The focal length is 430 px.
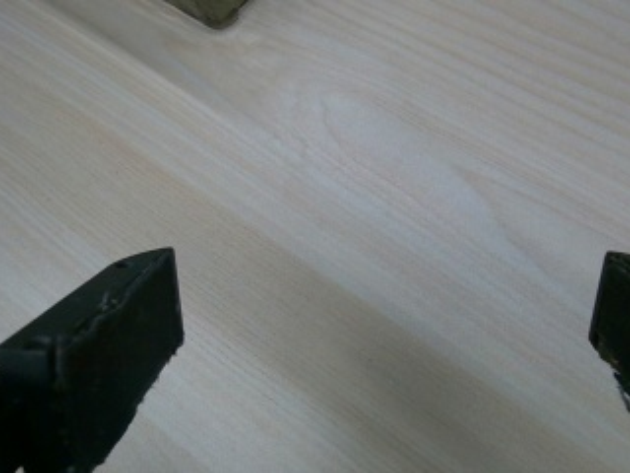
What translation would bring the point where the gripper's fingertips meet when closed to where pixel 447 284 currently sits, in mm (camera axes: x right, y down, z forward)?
(35, 13, 53)

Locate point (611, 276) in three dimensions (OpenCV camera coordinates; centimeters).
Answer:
(5.6, 0.8, 7.7)

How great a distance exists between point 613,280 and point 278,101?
159 millimetres

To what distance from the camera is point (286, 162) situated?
0.621 ft

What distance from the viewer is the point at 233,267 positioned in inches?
7.01

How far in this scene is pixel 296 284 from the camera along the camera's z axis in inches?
6.79

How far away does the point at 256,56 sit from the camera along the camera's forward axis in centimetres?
20.9

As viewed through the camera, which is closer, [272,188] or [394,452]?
[394,452]

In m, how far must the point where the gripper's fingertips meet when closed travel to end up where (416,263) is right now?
0.062

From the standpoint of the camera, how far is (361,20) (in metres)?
0.208

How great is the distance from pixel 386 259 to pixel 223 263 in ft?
0.219

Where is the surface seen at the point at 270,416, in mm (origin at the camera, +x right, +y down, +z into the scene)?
(-16, 66, 158)

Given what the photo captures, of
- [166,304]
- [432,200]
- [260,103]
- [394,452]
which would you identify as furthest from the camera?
[260,103]

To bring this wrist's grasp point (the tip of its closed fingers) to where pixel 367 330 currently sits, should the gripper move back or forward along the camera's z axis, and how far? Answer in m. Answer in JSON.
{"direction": "forward", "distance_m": 0.052}

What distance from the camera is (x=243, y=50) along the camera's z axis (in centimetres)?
21.1

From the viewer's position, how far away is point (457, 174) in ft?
0.584

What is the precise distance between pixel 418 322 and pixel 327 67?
0.124 meters

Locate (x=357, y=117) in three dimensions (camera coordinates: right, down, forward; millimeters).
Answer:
(19, -54, 192)

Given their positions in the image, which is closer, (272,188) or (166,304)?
(166,304)

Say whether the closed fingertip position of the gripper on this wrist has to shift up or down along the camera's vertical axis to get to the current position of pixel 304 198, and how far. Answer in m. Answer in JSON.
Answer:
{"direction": "up", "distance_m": 0.023}

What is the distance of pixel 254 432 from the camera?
0.517ft

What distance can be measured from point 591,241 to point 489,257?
4.2 centimetres

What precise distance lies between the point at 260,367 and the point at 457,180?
11.0 cm

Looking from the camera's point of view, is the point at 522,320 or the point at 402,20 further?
the point at 402,20

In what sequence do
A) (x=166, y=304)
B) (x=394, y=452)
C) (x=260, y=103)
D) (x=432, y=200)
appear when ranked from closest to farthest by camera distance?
(x=166, y=304), (x=394, y=452), (x=432, y=200), (x=260, y=103)

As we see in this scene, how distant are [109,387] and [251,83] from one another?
0.539ft

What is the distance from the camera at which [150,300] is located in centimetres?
8.2
